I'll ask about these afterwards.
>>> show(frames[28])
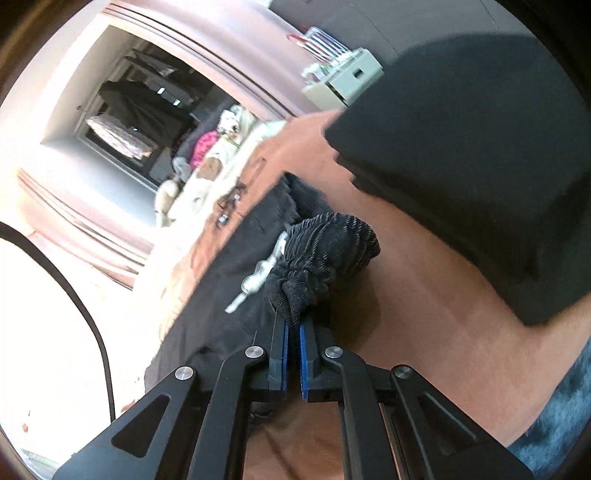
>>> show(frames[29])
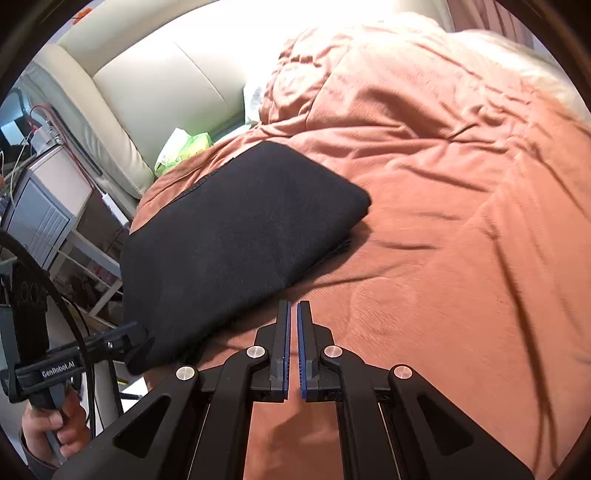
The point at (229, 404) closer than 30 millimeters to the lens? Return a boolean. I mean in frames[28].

false

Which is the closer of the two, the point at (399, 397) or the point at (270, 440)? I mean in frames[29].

It's the point at (399, 397).

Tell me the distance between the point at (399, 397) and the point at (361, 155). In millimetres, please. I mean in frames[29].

Around 299 millimeters, point to point.

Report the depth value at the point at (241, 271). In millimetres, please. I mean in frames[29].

191 millimeters.

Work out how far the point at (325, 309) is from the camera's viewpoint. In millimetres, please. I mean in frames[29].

I'd say 181 millimeters.

